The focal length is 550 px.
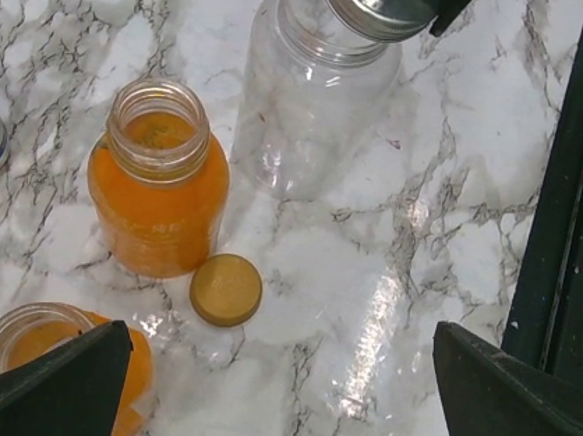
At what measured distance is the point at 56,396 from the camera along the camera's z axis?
0.345ft

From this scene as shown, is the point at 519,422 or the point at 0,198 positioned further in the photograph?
the point at 0,198

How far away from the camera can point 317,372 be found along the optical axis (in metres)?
0.302

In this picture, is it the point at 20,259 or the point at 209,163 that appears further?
the point at 20,259

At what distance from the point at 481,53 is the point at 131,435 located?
362 millimetres

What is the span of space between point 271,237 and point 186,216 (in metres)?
0.096

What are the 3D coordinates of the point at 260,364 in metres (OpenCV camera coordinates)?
(-0.017, 0.081, 0.298)

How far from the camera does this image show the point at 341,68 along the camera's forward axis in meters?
0.239

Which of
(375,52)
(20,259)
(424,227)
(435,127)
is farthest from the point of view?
(435,127)

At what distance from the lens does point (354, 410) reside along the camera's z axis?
0.975 ft

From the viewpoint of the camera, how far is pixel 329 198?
0.347 metres

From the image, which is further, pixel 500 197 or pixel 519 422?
pixel 500 197

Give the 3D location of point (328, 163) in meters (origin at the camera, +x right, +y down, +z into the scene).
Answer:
(0.021, -0.030, 0.313)

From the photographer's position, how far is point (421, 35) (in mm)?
420

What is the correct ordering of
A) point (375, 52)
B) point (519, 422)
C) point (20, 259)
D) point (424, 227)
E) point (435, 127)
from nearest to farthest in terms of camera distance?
point (519, 422), point (375, 52), point (20, 259), point (424, 227), point (435, 127)

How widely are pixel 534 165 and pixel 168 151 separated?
0.286 meters

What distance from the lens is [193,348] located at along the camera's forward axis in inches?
11.56

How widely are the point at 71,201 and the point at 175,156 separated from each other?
0.129 meters

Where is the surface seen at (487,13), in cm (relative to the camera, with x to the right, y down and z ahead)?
(15.5, -16.2, 44.3)

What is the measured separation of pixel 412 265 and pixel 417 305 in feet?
0.086

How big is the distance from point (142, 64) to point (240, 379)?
209mm

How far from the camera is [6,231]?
0.984 ft

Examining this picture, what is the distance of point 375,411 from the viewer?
299mm
